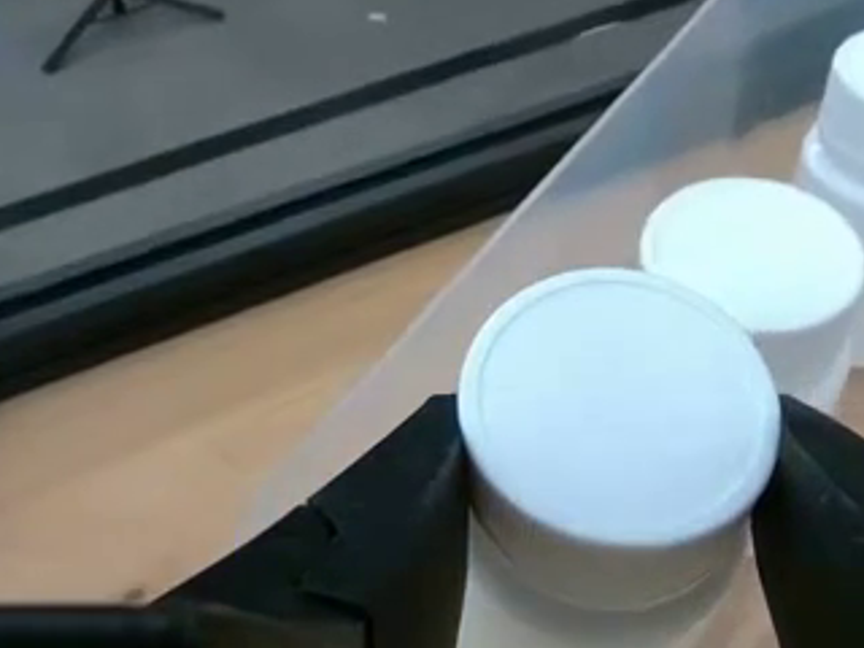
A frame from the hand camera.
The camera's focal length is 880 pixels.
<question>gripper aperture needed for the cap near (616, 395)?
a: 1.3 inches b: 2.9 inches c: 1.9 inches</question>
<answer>a: 1.3 inches</answer>
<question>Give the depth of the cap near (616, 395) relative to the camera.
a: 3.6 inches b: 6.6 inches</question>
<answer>a: 3.6 inches</answer>
